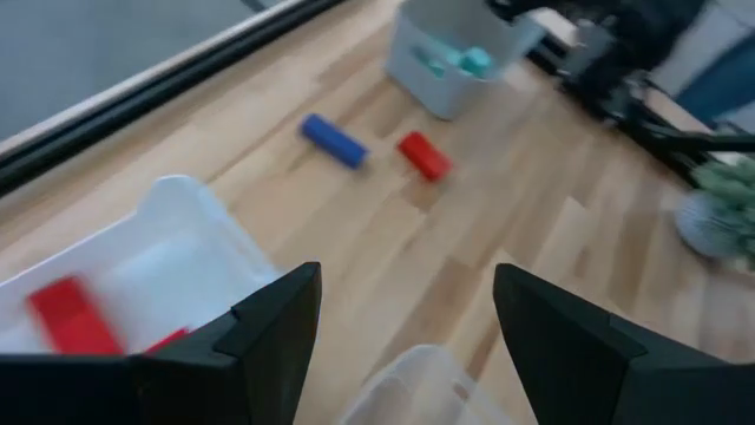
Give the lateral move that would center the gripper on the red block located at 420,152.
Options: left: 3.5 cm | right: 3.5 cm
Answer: right: 3.5 cm
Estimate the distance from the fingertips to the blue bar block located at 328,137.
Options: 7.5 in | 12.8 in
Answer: 12.8 in
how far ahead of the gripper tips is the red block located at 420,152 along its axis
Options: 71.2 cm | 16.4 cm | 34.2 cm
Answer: 34.2 cm
